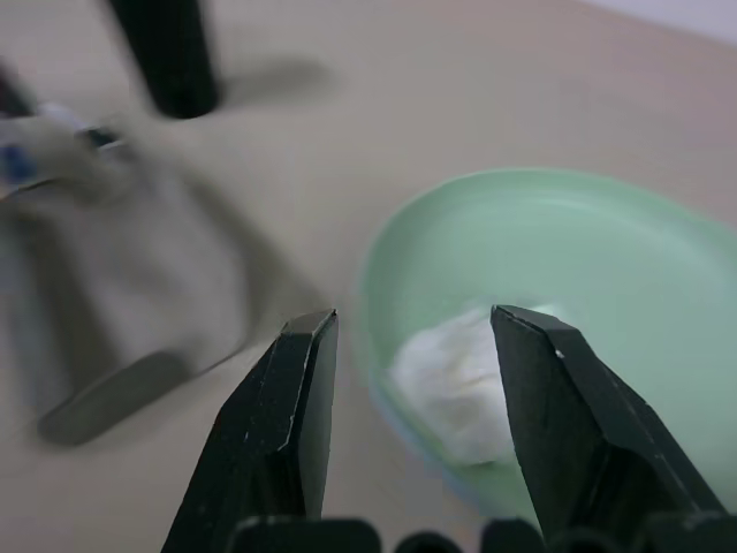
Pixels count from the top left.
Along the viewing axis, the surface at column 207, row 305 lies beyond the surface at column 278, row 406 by 15.7 cm.
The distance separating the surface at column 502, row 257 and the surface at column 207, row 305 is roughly 15.1 cm.
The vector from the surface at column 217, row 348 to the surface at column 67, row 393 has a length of 6.1 cm.
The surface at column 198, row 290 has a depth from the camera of 23.0 cm.
